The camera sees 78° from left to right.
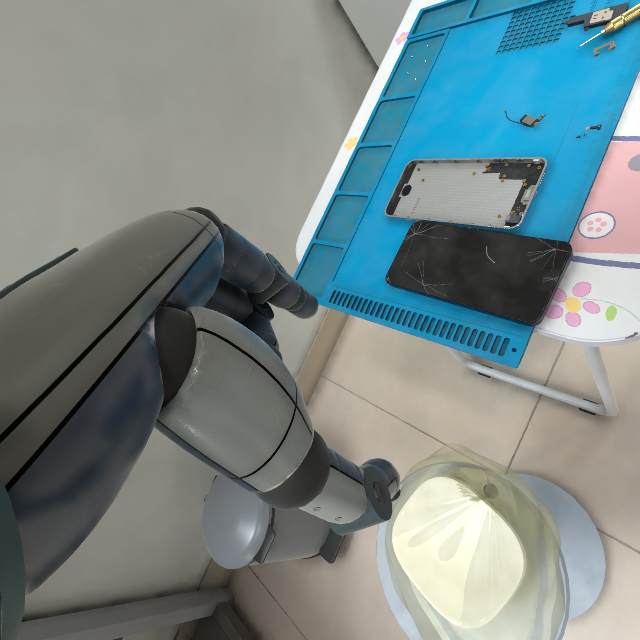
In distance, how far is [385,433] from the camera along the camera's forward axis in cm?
107.7

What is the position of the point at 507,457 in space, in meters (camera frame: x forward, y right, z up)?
(0.884, 0.417, -0.306)

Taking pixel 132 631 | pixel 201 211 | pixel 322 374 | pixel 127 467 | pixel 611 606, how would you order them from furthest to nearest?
pixel 322 374
pixel 132 631
pixel 611 606
pixel 201 211
pixel 127 467

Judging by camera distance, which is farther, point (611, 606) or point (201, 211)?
point (611, 606)

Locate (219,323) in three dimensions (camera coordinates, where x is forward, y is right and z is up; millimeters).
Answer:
(86, -22, -1)

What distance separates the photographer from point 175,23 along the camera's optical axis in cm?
74.2

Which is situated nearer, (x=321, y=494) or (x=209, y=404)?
(x=209, y=404)

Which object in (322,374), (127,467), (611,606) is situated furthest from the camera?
(322,374)

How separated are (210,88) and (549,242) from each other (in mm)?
758

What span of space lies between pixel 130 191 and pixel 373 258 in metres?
0.549

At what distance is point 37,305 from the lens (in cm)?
6.5

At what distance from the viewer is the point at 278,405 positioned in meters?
0.089

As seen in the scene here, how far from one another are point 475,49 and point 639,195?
11.33 inches

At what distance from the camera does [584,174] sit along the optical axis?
1.149 feet

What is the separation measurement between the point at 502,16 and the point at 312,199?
65.1cm

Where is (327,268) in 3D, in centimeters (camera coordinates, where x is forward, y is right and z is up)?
(50.3, 0.9, 6.5)

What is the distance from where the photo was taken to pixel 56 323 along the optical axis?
0.063 m

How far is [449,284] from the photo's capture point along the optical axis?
381 millimetres

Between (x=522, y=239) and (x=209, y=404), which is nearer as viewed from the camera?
(x=209, y=404)

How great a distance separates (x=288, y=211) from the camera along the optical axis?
103.4 centimetres

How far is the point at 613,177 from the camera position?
0.338 metres

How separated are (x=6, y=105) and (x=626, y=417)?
48.00 inches

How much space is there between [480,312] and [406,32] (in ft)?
1.538
